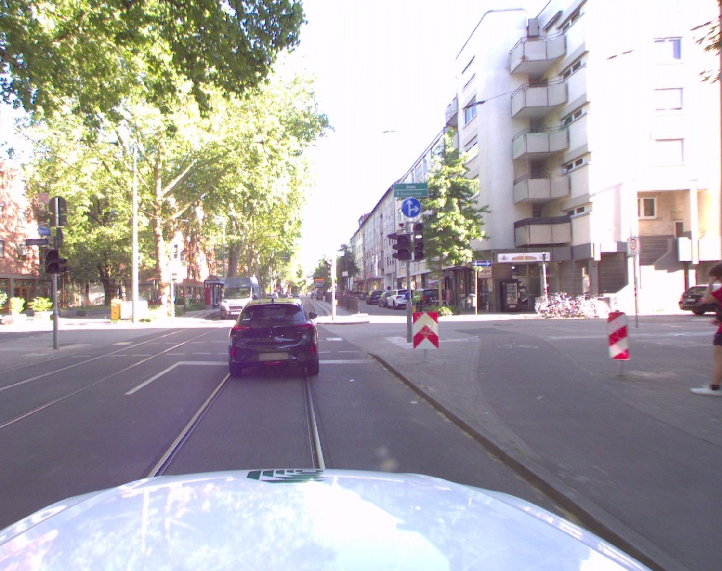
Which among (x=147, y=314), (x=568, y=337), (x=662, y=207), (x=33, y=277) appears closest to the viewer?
(x=568, y=337)

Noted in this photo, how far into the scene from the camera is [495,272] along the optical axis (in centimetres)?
3152

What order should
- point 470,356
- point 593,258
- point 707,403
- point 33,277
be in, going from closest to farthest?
point 707,403
point 470,356
point 593,258
point 33,277

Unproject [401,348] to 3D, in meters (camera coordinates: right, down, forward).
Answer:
(0.92, 1.58, 12.12)

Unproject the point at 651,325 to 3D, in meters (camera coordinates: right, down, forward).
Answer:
(9.70, 1.38, 18.08)

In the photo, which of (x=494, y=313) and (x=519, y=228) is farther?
(x=519, y=228)

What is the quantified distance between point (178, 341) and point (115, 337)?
4.00 metres

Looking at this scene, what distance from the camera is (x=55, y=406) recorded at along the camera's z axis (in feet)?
19.4

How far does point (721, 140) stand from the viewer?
9357 millimetres

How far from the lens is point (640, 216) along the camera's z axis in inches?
1102

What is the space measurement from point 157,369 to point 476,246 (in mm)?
28463

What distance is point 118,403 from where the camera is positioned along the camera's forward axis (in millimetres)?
6172

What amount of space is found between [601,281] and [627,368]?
2258 cm

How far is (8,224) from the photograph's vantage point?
36.4 meters

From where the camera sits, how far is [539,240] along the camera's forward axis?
29.7 meters

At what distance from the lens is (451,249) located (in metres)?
27.9

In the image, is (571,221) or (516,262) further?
(516,262)

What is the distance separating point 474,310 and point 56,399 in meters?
27.0

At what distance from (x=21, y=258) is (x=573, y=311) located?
4354 cm

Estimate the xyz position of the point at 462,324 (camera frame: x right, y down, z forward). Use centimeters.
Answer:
(403, 162, 2072)

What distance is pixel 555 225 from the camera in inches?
1173

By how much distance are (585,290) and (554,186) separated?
622 cm

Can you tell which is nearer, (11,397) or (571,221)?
(11,397)
